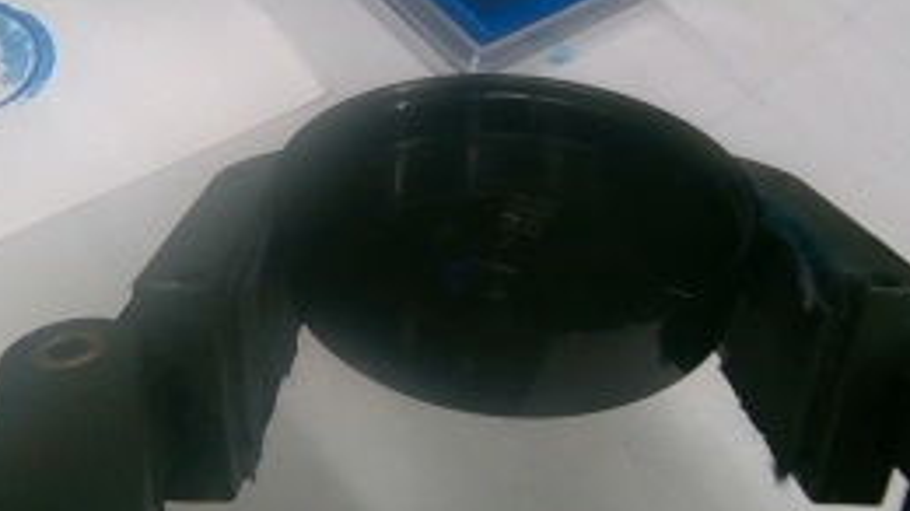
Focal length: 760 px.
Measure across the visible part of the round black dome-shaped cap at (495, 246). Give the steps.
Physical size ~ 4.9 cm
Opposite edges: (278, 246), (747, 246)
Size in pixels = 747 - 278 = 469 px
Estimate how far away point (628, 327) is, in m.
0.070
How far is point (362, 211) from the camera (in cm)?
9.1
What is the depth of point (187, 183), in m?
0.183
